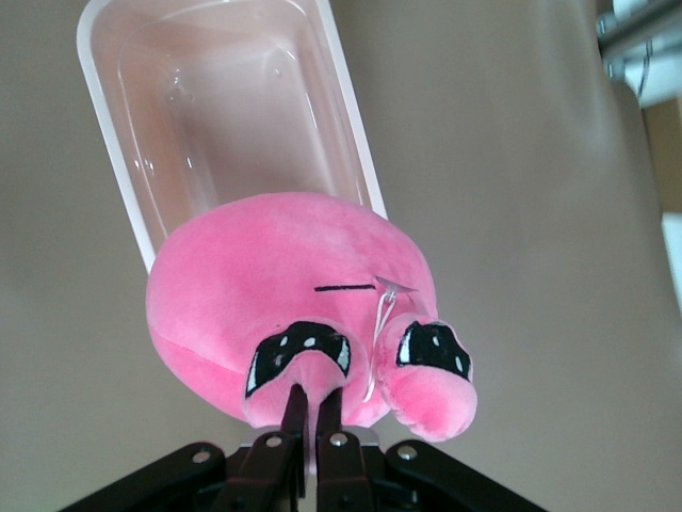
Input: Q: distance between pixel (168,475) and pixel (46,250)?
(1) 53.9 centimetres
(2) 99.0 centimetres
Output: 1
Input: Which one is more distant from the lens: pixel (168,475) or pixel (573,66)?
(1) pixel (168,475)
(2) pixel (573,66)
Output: 2
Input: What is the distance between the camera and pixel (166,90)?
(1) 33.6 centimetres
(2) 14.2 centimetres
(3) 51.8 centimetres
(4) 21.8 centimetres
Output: 3
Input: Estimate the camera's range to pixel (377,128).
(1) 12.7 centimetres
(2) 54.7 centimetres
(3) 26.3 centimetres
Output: 2
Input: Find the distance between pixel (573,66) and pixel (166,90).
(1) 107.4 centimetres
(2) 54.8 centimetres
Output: 2
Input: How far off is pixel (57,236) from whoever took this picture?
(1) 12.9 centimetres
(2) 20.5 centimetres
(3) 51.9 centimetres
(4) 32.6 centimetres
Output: 3
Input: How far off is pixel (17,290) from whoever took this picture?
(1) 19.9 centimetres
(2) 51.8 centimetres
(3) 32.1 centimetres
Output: 2
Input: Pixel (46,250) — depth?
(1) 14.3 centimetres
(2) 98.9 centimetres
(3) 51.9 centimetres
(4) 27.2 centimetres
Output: 3
